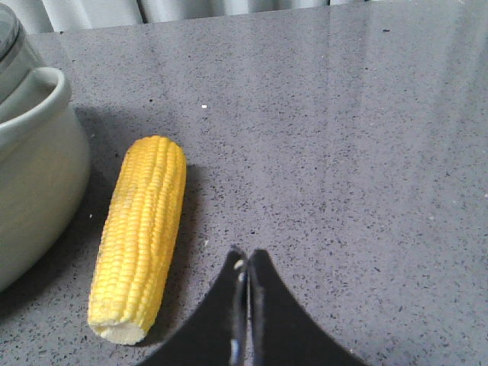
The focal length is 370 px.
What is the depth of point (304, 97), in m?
0.407
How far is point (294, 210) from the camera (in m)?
0.293
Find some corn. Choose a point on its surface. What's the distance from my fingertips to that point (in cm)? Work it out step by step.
Where the fingertips would meet: pixel (249, 276), depth ≈ 11.7 cm
Corn: pixel (139, 232), depth ≈ 23.5 cm
Forward = object depth − fingertip depth = 23.5 − 11.7 = 11.8 cm
Right of the fingertips ≈ -6.8 cm
Down from the fingertips ≈ 0.5 cm
Total distance = √(forward² + right² + down²) = √(11.8² + (-6.8)² + 0.5²) = 13.6 cm
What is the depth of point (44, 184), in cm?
24.9
